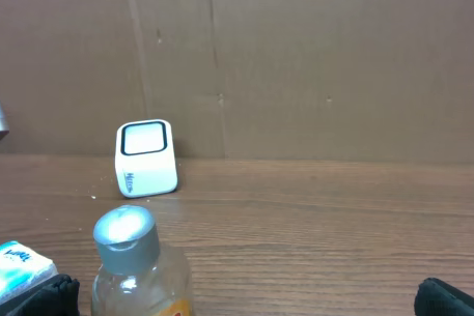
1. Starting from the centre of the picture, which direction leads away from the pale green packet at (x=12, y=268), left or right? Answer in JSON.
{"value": "right"}
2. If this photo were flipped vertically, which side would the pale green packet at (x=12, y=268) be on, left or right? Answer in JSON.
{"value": "left"}
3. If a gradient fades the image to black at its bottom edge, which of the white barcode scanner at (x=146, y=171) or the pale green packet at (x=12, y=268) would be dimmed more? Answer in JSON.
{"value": "the pale green packet"}
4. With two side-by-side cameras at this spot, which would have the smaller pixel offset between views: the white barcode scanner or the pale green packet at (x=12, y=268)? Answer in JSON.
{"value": "the white barcode scanner"}
